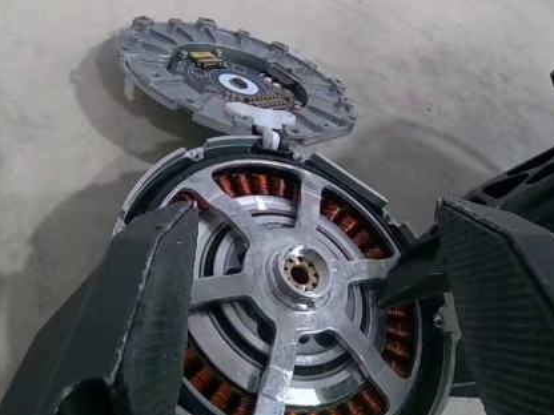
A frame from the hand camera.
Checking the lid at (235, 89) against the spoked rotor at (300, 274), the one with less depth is the spoked rotor.
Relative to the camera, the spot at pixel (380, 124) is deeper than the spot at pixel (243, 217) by 9.3 centimetres.
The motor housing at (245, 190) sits 13.3 centimetres from the camera.
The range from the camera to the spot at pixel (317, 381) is 11.1 centimetres.
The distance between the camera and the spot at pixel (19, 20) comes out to 16.4 centimetres.
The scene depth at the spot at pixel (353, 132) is 20.6 centimetres.
